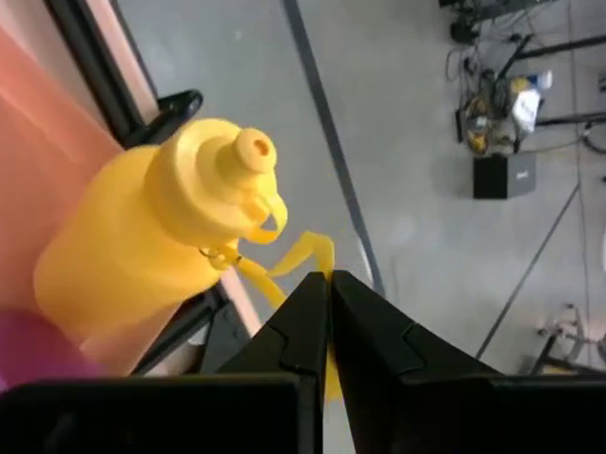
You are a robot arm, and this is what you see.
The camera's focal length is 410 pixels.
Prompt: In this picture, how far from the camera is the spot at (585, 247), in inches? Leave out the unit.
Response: 187.2

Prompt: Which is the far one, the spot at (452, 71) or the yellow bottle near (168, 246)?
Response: spot at (452, 71)

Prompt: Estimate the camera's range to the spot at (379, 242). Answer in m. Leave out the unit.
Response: 2.038

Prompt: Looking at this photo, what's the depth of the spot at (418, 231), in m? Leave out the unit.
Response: 2.283

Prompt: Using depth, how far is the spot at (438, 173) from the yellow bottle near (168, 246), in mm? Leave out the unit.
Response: 2400

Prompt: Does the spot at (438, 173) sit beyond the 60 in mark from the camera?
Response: Yes

